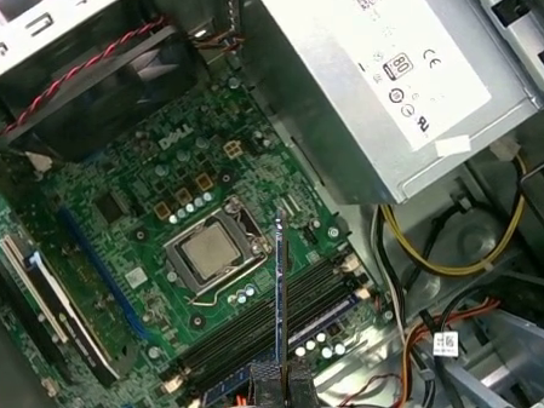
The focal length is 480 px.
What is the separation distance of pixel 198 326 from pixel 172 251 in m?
0.058

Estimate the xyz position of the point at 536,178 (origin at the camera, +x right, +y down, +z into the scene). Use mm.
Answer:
(119, -11, 219)

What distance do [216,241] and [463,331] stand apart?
196 mm

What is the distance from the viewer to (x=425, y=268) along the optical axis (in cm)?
33.4

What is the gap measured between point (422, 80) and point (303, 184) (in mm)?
152

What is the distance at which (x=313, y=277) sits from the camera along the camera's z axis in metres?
0.349

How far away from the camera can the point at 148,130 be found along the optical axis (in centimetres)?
34.9

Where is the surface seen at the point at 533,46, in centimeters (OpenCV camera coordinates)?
(11.2, -6.8, 20.8)

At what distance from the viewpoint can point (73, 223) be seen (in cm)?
34.2

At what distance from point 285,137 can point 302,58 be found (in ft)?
0.489

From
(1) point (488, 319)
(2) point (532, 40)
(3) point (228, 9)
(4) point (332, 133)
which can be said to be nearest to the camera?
(2) point (532, 40)

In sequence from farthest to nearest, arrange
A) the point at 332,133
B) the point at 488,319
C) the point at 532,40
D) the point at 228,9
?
the point at 488,319, the point at 228,9, the point at 332,133, the point at 532,40

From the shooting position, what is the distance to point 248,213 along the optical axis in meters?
0.350

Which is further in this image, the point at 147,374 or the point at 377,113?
the point at 147,374

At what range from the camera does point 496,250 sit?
0.313m

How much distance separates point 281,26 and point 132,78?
8.0cm

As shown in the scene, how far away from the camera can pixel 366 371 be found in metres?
0.363

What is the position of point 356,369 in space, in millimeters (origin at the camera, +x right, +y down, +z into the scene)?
(63, 124, 363)

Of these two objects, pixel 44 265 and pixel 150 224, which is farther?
pixel 150 224

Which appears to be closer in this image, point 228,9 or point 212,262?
point 228,9

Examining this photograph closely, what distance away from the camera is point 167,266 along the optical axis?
0.348 meters

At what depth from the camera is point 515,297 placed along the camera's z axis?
31.5 centimetres

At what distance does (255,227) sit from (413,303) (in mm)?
131
